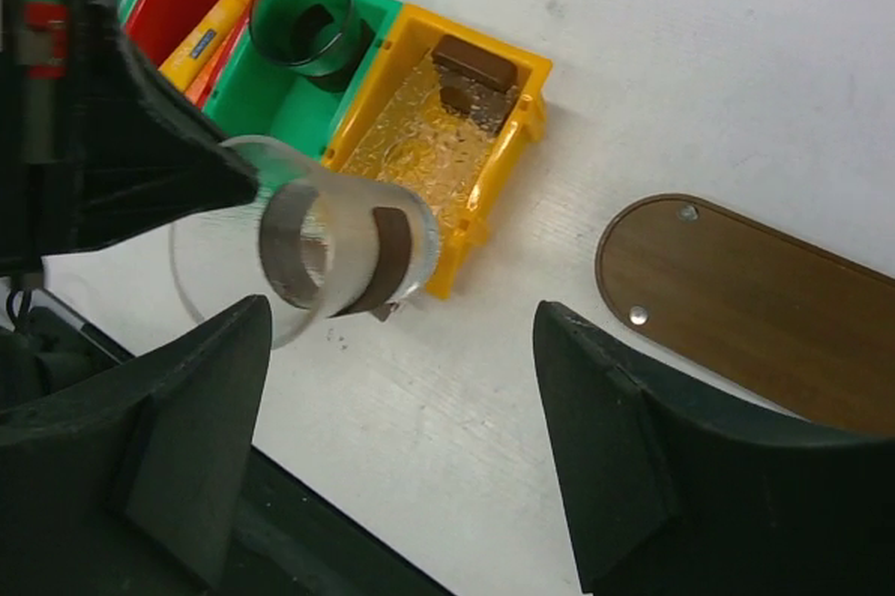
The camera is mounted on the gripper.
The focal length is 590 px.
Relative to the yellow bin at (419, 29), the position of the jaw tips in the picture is lower.
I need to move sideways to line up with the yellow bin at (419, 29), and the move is 9 mm right.
